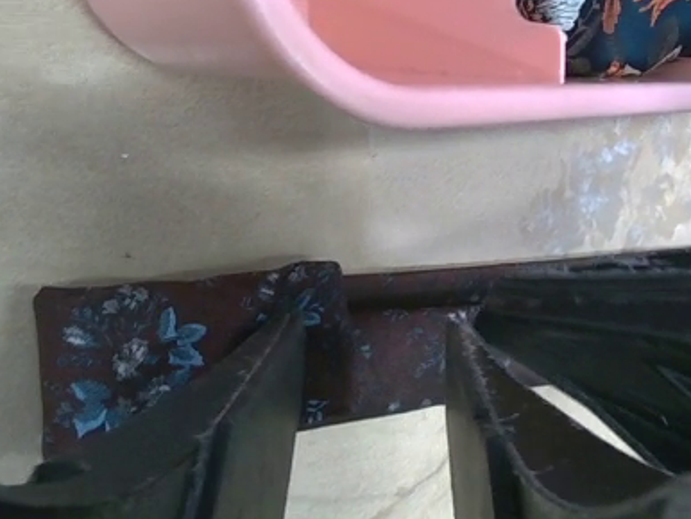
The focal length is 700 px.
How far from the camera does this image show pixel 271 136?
17.1cm

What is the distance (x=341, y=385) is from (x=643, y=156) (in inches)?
6.72

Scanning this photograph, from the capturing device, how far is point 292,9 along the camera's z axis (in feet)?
0.245

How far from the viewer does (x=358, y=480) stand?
0.211 metres

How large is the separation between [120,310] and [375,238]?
8.0 cm

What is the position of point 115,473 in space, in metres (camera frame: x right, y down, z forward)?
(-0.023, 0.022, 0.075)

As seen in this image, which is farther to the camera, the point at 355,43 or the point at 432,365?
the point at 432,365

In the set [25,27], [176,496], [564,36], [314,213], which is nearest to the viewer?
[176,496]

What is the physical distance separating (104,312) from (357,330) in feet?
0.227

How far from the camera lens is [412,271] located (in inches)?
8.12

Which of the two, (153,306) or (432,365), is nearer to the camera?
(153,306)

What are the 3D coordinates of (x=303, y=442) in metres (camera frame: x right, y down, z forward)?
(-0.011, 0.050, 0.196)

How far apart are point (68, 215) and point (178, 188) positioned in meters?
0.024

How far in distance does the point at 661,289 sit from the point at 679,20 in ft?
0.201

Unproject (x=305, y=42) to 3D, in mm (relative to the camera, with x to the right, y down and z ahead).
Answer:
(-4, -24, 76)

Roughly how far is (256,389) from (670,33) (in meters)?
0.109

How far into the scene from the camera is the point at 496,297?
0.136 m

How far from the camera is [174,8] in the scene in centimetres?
9.7

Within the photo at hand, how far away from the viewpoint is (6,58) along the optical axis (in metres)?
0.135

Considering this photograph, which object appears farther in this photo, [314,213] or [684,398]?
[314,213]

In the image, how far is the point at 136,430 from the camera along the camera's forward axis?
0.297 ft

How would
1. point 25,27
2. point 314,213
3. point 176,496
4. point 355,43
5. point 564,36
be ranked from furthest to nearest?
point 314,213, point 355,43, point 25,27, point 564,36, point 176,496

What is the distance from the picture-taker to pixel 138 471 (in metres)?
0.075
